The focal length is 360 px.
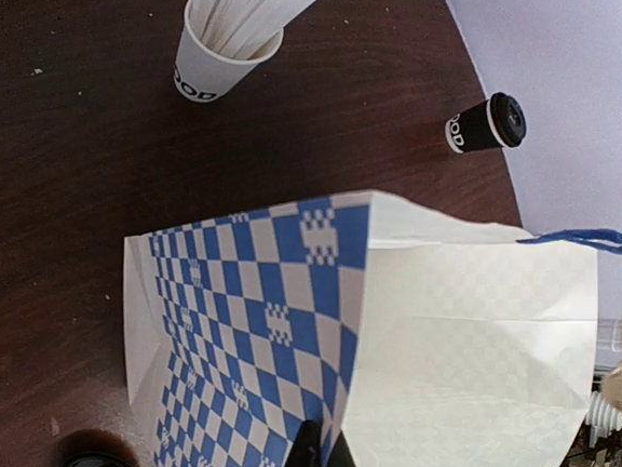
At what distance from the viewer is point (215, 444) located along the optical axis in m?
0.14

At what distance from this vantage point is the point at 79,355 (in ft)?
0.90

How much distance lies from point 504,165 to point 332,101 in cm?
43.5

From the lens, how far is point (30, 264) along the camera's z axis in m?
0.26

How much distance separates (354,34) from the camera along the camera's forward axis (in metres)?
0.48

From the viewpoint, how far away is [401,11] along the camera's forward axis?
1.793 ft

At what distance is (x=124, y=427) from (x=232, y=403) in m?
0.25

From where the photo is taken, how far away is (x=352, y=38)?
1.568 feet

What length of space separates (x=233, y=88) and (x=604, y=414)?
3.198ft

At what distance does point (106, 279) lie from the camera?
0.30m

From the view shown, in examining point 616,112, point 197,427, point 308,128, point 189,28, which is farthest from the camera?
point 616,112

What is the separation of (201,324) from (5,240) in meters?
0.25

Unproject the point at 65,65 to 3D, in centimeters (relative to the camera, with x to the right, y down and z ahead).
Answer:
(-24.7, -17.1, 28.3)

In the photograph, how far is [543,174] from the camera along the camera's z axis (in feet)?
2.16

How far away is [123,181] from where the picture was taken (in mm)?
312

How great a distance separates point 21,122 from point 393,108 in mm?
472

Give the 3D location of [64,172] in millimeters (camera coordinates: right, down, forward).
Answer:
(-229, -59, 282)

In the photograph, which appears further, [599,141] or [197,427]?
[599,141]

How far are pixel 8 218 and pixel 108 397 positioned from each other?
191 mm

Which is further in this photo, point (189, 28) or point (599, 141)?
point (599, 141)

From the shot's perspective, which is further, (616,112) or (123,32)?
(616,112)

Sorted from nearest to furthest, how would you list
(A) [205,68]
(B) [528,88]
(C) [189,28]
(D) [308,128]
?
(C) [189,28]
(A) [205,68]
(D) [308,128]
(B) [528,88]

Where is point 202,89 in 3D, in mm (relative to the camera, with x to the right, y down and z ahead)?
(-105, -140, 322)
